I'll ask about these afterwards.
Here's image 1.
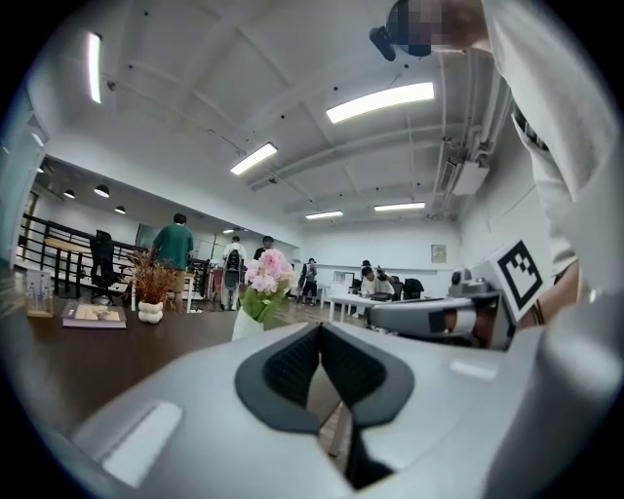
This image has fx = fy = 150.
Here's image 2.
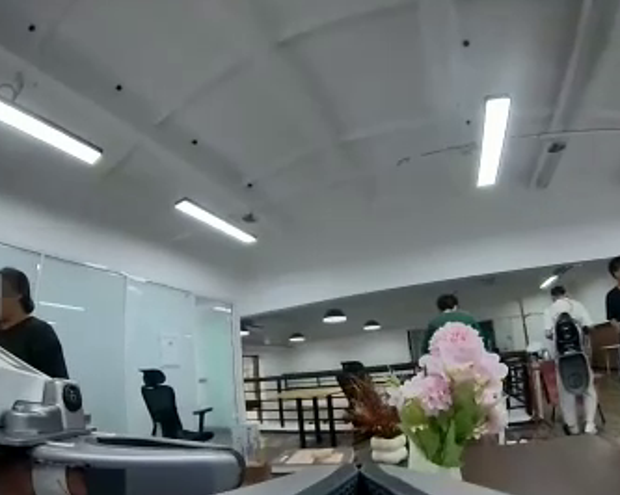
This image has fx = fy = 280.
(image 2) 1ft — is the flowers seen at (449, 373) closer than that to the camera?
yep
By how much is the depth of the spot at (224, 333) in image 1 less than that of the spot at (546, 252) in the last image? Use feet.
8.3ft
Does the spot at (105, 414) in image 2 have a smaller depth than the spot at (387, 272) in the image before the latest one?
yep
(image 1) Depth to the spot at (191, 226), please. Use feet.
15.4ft
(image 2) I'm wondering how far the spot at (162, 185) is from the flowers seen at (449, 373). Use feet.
14.1ft
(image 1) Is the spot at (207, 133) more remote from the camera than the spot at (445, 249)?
nope
